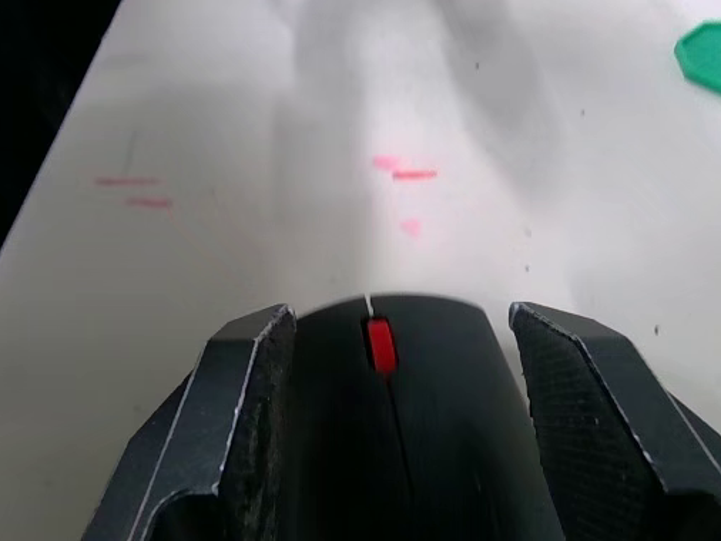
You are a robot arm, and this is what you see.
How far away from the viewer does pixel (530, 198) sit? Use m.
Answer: Maybe 0.173 meters.
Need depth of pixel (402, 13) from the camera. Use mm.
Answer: It's 241 millimeters away.
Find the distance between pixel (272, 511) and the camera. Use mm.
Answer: I'd say 73 millimeters.
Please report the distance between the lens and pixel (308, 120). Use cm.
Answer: Looks like 20.2 centimeters.
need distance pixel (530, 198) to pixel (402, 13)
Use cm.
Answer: Around 11.8 centimeters, point to point.
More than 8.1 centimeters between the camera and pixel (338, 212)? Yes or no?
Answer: yes
